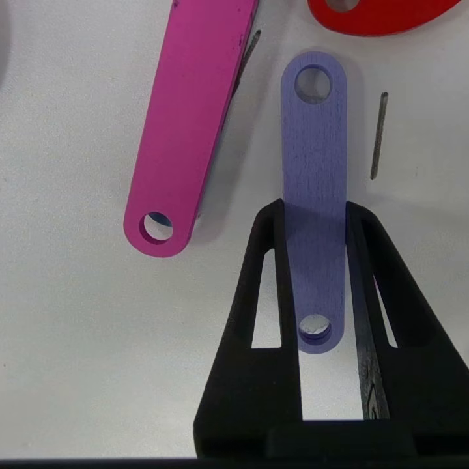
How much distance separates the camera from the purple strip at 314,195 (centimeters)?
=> 11.7 cm
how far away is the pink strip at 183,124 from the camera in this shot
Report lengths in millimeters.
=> 114 mm
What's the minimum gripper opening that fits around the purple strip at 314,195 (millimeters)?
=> 17 mm
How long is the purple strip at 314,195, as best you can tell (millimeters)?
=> 88 mm
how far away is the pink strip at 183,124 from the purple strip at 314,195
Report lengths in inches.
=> 1.6 in
